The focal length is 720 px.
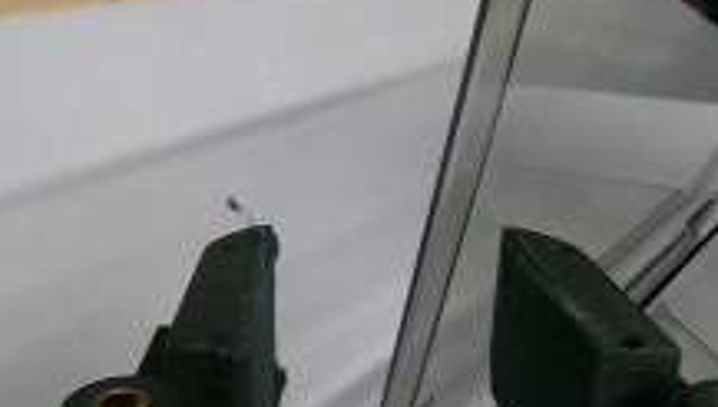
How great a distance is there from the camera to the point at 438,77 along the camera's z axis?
1.055ft

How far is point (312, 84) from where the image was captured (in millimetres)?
282

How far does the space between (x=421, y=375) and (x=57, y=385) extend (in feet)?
0.322

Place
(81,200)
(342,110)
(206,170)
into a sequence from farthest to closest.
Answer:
(342,110)
(206,170)
(81,200)

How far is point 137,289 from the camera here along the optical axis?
0.187 metres

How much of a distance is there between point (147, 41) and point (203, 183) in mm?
71

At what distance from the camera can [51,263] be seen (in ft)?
0.598

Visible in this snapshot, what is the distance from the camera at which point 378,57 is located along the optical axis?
1.031 feet

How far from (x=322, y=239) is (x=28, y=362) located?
95 millimetres

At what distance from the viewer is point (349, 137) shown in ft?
0.876

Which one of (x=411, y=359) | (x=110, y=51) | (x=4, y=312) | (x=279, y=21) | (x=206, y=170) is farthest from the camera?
(x=279, y=21)

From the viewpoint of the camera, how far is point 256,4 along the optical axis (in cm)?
30.6

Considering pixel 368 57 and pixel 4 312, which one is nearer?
pixel 4 312

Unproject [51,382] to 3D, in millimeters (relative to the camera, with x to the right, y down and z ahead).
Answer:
(-71, 41, 161)

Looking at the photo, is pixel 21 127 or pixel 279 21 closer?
pixel 21 127

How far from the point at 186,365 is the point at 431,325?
4.0 cm

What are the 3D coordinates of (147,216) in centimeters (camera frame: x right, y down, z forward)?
(-6.1, 0.4, 20.5)

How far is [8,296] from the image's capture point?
0.171 m

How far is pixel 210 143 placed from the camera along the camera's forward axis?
0.774ft

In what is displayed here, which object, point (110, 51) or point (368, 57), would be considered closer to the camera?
point (110, 51)

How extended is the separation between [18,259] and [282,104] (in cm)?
11.6

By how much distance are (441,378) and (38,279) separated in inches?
4.52

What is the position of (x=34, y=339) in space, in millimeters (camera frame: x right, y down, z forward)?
(-78, 32, 166)
